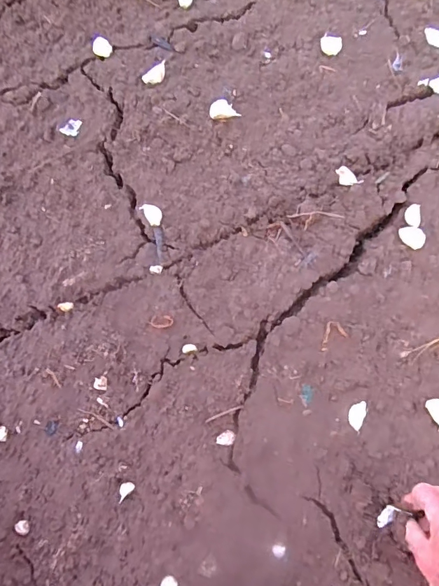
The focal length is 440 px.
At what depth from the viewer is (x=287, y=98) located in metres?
0.652

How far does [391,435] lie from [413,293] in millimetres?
180

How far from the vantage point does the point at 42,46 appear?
694mm

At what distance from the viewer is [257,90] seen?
0.655m

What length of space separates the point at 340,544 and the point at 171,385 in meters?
0.257

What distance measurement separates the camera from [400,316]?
549 mm

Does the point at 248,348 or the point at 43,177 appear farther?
the point at 43,177

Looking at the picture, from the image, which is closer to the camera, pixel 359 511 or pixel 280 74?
pixel 359 511

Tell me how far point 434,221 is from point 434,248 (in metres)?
0.039

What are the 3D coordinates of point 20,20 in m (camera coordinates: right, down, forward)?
(-0.320, -0.437, 0.698)

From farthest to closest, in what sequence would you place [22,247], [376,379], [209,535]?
[22,247] → [376,379] → [209,535]

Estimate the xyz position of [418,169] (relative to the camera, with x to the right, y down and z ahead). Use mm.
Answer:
(277, -172, 603)

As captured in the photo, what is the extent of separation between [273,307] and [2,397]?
13.70 inches

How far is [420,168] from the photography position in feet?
1.981

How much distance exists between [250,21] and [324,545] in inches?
29.49

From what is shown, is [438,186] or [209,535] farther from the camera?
[438,186]

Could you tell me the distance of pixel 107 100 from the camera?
641 millimetres

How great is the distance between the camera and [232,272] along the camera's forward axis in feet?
1.828

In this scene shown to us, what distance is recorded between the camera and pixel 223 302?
0.548 m

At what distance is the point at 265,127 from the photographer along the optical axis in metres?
0.632

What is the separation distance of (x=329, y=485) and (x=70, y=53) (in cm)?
71.9

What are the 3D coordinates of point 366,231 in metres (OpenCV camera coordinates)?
(0.203, -0.085, 0.603)

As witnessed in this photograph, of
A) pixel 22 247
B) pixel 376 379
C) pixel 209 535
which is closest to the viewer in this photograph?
pixel 209 535
